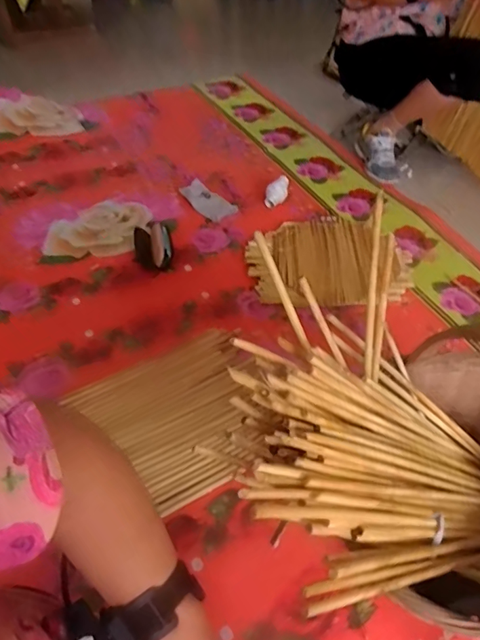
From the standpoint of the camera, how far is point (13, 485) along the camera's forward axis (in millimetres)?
205

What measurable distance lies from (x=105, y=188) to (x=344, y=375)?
1.18 metres

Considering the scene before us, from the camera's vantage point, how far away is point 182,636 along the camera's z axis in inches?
12.92

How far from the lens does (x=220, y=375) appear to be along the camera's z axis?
3.217 ft

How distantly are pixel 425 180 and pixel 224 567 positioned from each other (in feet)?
5.38

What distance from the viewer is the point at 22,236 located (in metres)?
1.37

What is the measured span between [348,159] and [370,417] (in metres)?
1.27

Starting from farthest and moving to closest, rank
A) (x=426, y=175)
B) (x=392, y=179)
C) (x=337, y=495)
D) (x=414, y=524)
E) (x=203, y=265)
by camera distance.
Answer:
(x=426, y=175) > (x=392, y=179) > (x=203, y=265) > (x=414, y=524) > (x=337, y=495)

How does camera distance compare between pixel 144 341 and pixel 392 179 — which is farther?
pixel 392 179

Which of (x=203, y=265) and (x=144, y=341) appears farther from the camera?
(x=203, y=265)

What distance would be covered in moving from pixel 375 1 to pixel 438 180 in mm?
632

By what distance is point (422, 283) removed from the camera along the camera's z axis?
4.000ft

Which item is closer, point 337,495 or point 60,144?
point 337,495

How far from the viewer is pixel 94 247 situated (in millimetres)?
1300

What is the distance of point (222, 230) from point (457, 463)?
906mm

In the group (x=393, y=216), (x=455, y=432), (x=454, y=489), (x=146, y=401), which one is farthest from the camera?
(x=393, y=216)

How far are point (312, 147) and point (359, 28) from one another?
0.37 m

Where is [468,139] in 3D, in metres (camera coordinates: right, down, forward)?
(0.746, -0.578, 1.584)

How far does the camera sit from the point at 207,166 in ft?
5.38

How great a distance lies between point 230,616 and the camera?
26.56 inches

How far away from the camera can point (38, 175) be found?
4.872 ft

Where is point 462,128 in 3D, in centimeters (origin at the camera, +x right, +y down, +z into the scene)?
(71.2, -60.1, 155.9)

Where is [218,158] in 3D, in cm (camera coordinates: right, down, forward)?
(-6.8, -53.1, 167.2)
